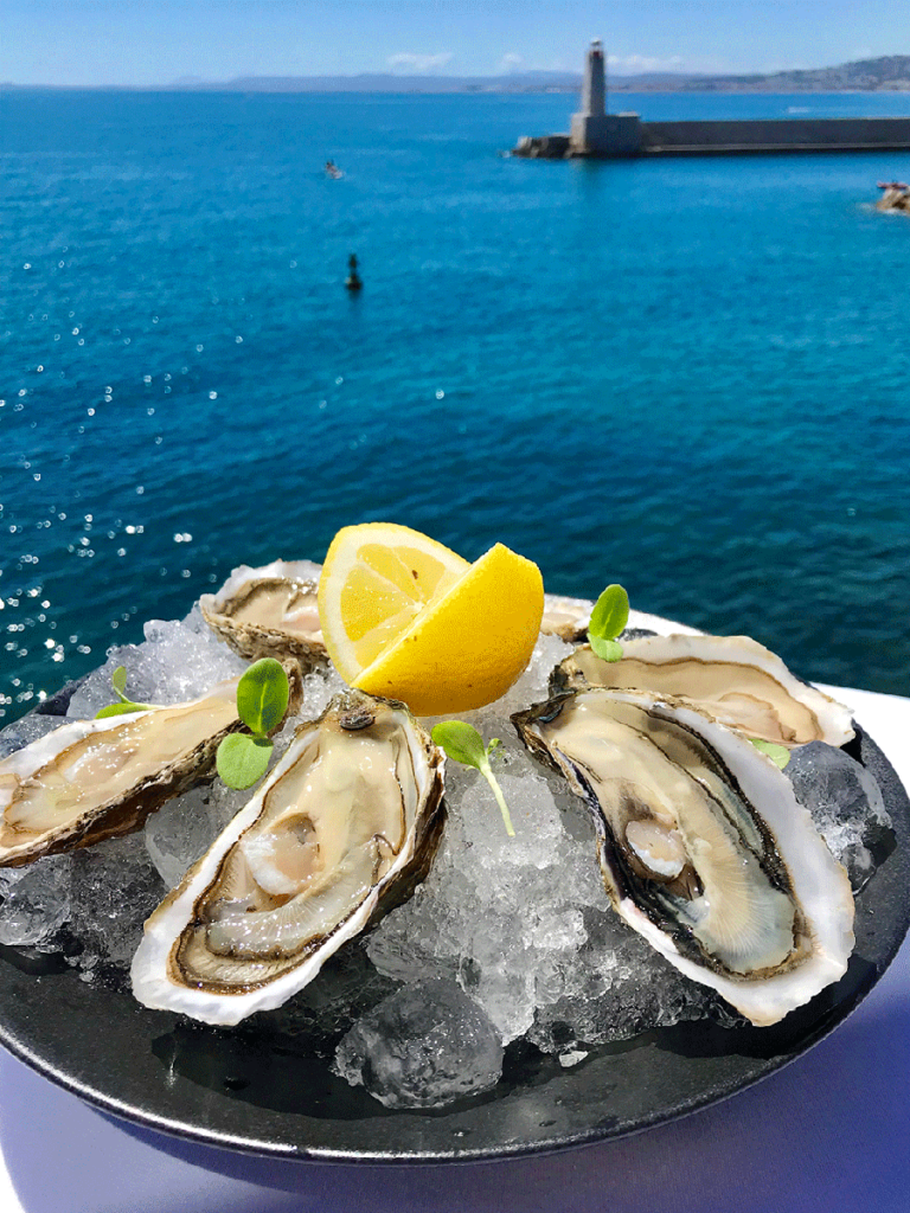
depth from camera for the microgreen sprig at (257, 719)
roughly 38.3 cm
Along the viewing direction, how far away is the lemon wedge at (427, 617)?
roughly 38.8 cm
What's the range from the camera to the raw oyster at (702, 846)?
roughly 37.4 cm
